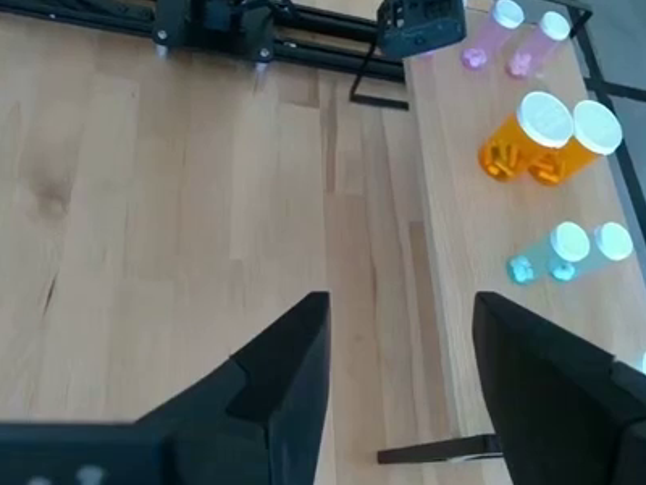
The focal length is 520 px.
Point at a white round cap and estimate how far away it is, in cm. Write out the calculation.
Position in the image: (545, 117)
Edges: (523, 98), (567, 141)
Apparent size = √((567 - 523)² + (141 - 98)²) = 62 px
Physical size ≈ 4.6 cm
Distance = focal length × physical size / apparent size = 520 × 4.6 / 62 = 38.6 cm
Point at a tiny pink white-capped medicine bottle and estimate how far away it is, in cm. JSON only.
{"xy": [504, 18], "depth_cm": 44.0}
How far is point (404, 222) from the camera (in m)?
0.57
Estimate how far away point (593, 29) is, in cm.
241.6
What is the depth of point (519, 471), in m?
0.08
